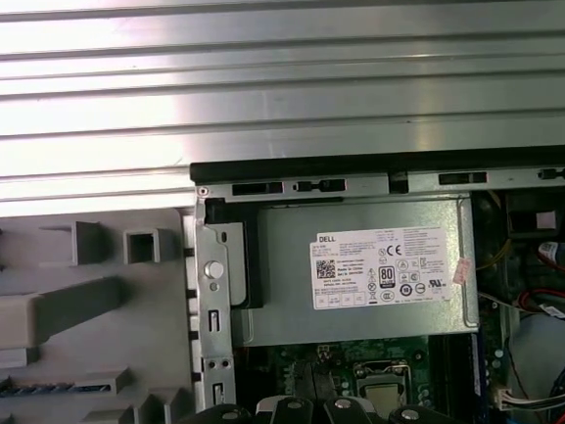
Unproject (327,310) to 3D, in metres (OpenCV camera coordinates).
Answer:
(0.025, 0.055, 0.214)

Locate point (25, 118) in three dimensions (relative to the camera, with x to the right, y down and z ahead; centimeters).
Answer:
(-25.0, -9.0, 38.0)

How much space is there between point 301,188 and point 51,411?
1.097 feet

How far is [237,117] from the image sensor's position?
0.381 meters

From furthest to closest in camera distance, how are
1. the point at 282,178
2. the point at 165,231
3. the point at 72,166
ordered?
the point at 72,166 → the point at 165,231 → the point at 282,178

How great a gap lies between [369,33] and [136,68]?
232 millimetres

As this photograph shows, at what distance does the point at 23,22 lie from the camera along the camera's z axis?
38.7cm

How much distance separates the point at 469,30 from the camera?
389mm

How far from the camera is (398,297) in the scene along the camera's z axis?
0.704 feet

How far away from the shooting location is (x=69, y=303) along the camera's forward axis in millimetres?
274

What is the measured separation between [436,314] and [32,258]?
0.356 m

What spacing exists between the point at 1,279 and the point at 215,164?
0.292 meters

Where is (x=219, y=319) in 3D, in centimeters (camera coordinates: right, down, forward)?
(-3.3, 5.6, 20.0)

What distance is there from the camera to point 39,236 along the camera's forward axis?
366 millimetres

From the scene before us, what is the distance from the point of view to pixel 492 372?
1.125ft

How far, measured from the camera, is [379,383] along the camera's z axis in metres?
0.343

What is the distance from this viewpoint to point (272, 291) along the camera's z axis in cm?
21.4

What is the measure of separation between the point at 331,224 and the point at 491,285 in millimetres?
225

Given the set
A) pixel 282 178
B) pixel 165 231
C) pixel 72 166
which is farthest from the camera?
pixel 72 166

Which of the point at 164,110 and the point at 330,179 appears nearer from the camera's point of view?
the point at 330,179

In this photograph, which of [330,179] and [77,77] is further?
[77,77]

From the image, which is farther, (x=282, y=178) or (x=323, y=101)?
(x=323, y=101)

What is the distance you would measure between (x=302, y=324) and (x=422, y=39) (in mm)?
319
